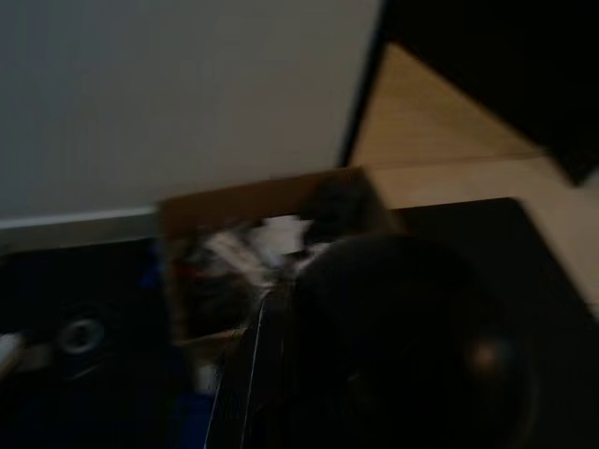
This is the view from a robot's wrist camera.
Input: The spot at column 331, row 31 is how far from the camera in inches? Answer in JSON.
Output: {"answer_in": 19.4}
Input: The spot at column 268, row 319 is how far from the camera in inches? Answer in JSON.
Output: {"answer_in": 3.0}
Input: The spot at column 328, row 108 is how far from the camera in inches? Answer in JSON.
Output: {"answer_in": 23.3}
Input: The spot at column 344, row 79 is how far from the camera in inches? Answer in JSON.
Output: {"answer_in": 21.9}
Input: The spot at column 23, row 342 is how far from the camera in inches? Answer in JSON.
Output: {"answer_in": 23.7}
Input: The spot at column 536, row 236 is how far from the camera in inches? Answer in JSON.
Output: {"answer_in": 33.7}
